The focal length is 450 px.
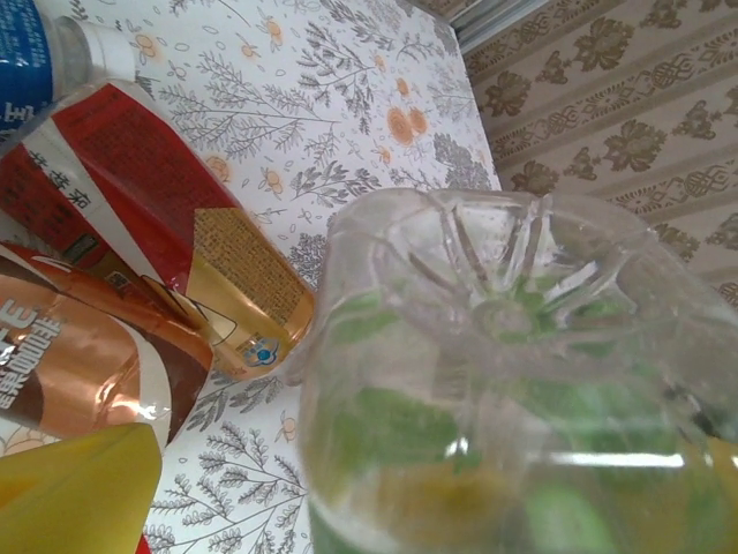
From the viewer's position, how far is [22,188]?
0.169 meters

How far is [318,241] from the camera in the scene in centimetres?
33.6

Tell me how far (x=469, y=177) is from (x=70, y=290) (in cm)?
47.5

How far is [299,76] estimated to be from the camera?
361 millimetres

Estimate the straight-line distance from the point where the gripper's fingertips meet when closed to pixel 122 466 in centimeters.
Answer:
4.9

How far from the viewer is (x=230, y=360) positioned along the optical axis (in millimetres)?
215

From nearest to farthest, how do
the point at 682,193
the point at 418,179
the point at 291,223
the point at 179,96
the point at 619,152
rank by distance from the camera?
the point at 179,96
the point at 291,223
the point at 418,179
the point at 682,193
the point at 619,152

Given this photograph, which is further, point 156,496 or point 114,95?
point 156,496

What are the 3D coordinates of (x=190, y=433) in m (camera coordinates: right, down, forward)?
(-0.095, 0.081, 0.234)

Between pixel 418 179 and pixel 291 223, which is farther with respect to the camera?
pixel 418 179

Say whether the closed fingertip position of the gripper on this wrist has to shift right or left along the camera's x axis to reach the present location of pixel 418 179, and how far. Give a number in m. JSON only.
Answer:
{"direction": "right", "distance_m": 0.045}

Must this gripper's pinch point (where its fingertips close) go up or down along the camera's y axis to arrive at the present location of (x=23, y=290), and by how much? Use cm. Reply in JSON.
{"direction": "up", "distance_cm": 3.0}

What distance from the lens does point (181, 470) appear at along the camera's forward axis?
0.741 ft

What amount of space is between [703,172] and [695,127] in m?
0.055

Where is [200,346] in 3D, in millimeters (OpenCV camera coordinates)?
(-72, 29, 187)

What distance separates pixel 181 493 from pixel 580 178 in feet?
1.991

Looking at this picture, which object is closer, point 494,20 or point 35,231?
point 35,231

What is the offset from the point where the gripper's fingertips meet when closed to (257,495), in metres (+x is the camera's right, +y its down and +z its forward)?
(-0.067, 0.089, 0.159)

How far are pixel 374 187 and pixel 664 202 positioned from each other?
40.3 cm

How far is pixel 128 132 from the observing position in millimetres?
178

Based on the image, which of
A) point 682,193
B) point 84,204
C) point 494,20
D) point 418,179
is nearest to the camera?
point 84,204

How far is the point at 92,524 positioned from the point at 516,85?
2.358ft

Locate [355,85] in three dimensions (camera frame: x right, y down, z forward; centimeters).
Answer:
(-1.6, -17.9, 41.8)

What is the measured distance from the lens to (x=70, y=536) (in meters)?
0.069

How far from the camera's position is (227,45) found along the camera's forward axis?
31.3 centimetres

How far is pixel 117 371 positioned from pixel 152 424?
0.078ft

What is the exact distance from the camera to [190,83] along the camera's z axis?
0.283 metres
